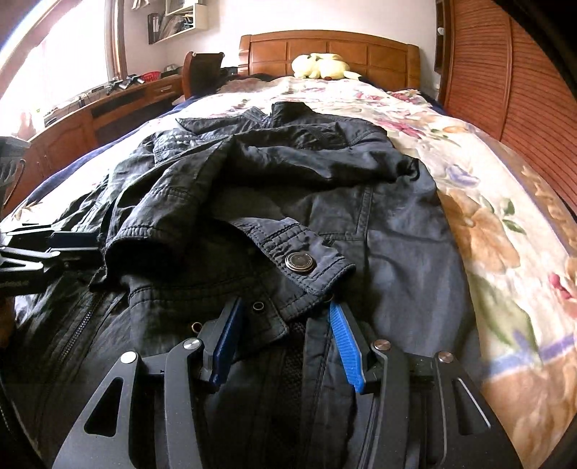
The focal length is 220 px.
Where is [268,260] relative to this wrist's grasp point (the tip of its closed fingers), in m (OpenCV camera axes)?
(-0.013, -0.027, 0.009)

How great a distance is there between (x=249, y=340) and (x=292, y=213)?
113 mm

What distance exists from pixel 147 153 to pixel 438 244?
0.41 m

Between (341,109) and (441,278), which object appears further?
(341,109)

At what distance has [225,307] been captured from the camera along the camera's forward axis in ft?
0.33

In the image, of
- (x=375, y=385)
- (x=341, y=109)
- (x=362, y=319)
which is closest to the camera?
(x=375, y=385)

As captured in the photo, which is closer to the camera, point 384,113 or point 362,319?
point 362,319

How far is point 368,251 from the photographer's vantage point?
151 millimetres

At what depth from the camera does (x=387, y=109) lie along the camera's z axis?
63.1 centimetres

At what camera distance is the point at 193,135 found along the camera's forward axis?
0.34 meters

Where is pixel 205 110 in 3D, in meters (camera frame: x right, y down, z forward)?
(-0.341, -0.552, 0.735)

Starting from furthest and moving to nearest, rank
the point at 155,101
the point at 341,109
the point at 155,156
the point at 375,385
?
the point at 155,101 > the point at 341,109 > the point at 155,156 > the point at 375,385

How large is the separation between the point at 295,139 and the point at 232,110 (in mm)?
466

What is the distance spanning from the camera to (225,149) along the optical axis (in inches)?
7.54

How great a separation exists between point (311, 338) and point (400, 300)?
57 millimetres

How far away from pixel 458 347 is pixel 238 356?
112 millimetres

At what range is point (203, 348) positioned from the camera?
7.1 centimetres

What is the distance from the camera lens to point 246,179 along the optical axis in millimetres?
200

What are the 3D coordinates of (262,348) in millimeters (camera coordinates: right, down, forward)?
(-12, 49, 98)

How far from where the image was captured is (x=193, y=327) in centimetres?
9.3

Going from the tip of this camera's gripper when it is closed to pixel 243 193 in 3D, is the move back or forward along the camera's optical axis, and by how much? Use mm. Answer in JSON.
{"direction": "forward", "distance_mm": 59}

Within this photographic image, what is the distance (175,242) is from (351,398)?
0.12 m

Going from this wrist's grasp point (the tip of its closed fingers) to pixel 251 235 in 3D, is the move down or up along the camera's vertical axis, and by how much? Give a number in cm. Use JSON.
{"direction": "up", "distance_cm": 4.3}

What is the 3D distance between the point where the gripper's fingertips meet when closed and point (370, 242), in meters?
0.08

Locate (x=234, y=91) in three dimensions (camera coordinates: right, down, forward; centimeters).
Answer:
(-32.8, -94.3, 108.6)

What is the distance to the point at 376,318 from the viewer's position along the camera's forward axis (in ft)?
0.37

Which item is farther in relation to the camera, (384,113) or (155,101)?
(155,101)
